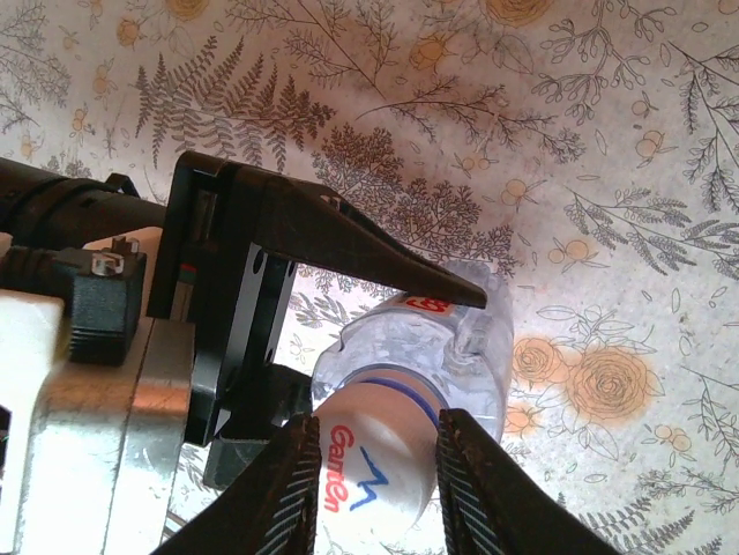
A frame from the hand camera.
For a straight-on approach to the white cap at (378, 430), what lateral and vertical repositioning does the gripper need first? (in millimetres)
left by 1 mm / up by 6 mm
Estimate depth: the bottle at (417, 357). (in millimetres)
~120 mm
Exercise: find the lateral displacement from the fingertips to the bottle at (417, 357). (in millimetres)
right by 10 mm
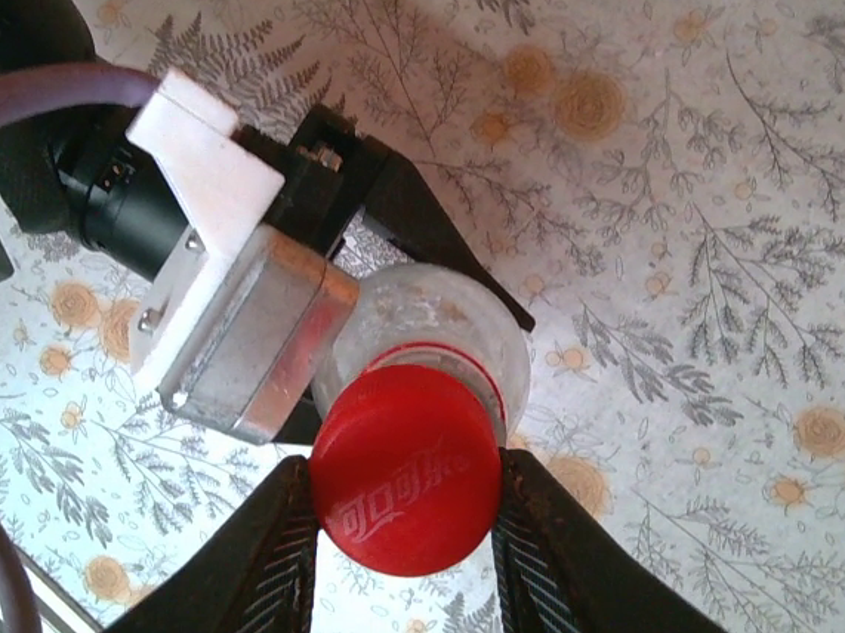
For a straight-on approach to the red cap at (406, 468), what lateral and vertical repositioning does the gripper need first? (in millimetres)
right by 0 mm / up by 9 mm
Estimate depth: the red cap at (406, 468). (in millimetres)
~86 mm
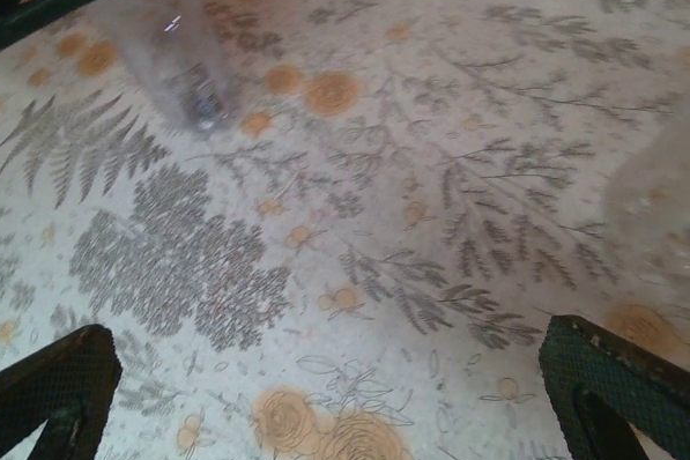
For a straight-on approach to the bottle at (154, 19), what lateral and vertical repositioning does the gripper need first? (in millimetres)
left by 95 mm / up by 45 mm
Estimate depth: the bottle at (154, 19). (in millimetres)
~246 mm
